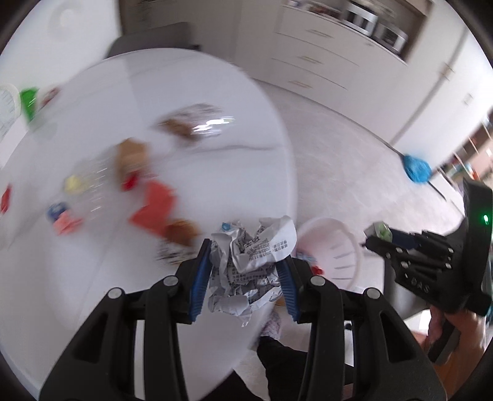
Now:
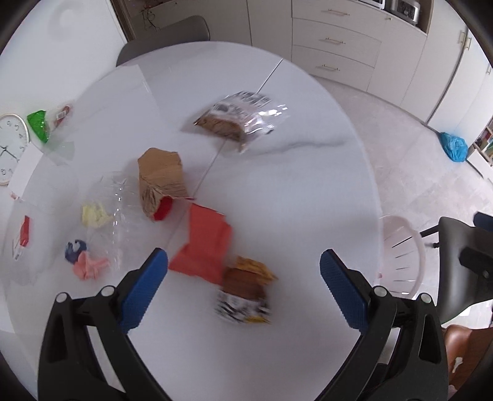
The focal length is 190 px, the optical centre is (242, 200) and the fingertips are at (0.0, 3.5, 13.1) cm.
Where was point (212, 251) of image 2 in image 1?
[159, 213]
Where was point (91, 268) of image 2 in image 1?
[68, 226]
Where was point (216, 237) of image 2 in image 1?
[163, 204]
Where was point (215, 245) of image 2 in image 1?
[162, 209]
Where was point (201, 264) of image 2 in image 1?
[151, 221]
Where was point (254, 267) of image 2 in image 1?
[186, 225]
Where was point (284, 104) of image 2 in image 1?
[233, 116]
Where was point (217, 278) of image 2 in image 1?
[161, 231]
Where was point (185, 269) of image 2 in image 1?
[140, 224]
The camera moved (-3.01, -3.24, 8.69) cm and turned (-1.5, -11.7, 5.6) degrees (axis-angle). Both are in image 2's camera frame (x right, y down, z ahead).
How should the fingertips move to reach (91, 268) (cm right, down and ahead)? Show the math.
In image 1: (68, 226)
Lens distortion: too large to triangulate
Estimated depth: about 18.1 cm
Right of the camera: about -20.1 cm
Down from the camera: about 9.0 cm
From the fingertips = (right, down, depth) - fingertips = (-20.1, 9.0, 18.1) - (0.0, 3.5, 13.1) = (-20.1, 5.5, 5.0) cm
Would closing now pinch that exact spot? no
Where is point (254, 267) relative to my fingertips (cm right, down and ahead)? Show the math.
In image 1: (186, 225)
Lens distortion: small
Without the rotation = (186, 225) rotated by (1.5, 11.7, -5.6) degrees = (229, 222)
Parallax in y = 222 - 267 = -45 px
Pixels from centre = 222 - 200 = 22 px
Depth = (focal length * move down - pixels from centre * move ahead) / parallax = (190 * (-3.24) - 22 * 8.69) / (-45) = (-615.6 - 191.18) / (-45) = -806.78 / (-45) = 17.9 cm
Right of the camera: about 1.2 cm
Down from the camera: about 6.6 cm
From the fingertips = (right, down, depth) - fingertips = (1.2, 6.6, 17.9) - (0.0, 3.5, 13.1) = (1.2, 3.1, 4.8) cm
Would closing now pinch that exact spot? no
